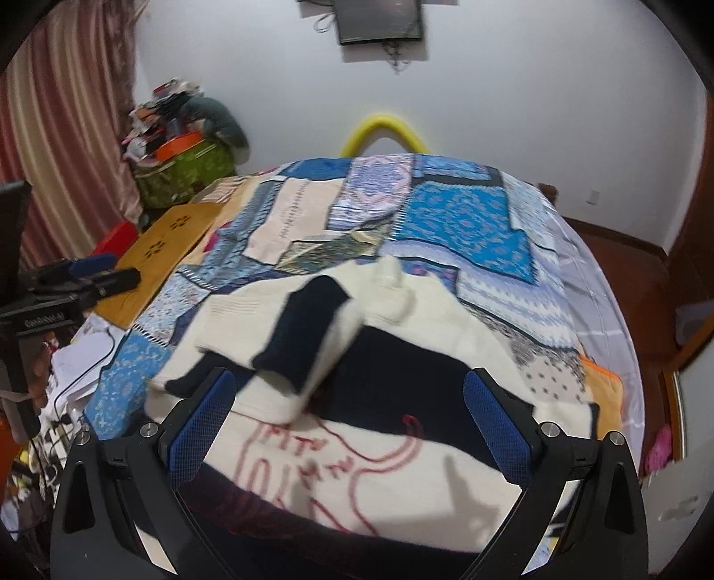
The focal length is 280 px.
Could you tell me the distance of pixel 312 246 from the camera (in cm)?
56.3

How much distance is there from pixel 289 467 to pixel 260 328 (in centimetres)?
15.5

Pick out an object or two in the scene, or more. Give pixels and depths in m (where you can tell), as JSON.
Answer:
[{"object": "yellow hoop", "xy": [383, 132]}, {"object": "patchwork bedspread", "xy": [469, 214], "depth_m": 0.508}]

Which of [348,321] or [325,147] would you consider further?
[325,147]

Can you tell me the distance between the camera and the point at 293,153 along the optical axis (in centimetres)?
146.8

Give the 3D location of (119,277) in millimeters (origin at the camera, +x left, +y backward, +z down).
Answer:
(171, -153, -14)

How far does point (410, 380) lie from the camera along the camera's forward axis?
24.8cm

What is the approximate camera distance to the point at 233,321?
310mm

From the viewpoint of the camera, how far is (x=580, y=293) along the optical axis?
367 mm

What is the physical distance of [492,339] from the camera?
11.01 inches

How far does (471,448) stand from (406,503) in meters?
0.083

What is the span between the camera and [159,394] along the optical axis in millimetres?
248

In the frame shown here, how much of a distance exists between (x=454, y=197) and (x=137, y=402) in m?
0.682

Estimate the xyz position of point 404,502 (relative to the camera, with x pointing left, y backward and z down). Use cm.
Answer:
(-4.2, -16.3, 15.6)

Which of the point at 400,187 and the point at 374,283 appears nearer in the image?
the point at 374,283

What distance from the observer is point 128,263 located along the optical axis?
0.671 metres

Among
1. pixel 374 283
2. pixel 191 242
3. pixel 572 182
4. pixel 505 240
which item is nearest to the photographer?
pixel 374 283

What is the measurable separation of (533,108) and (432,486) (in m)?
1.535
